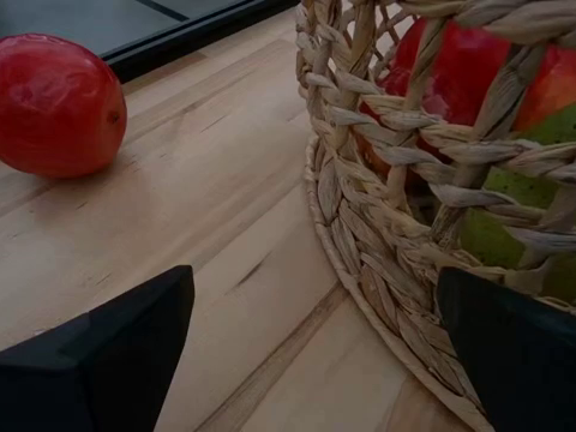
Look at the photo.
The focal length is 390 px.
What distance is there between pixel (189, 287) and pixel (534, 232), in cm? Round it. ~9 centimetres
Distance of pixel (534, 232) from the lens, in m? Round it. ~0.10 metres
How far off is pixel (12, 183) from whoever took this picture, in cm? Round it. ~23 centimetres
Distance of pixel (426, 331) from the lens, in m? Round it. ~0.18 metres
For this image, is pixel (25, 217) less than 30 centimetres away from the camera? yes
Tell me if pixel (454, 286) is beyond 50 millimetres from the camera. yes
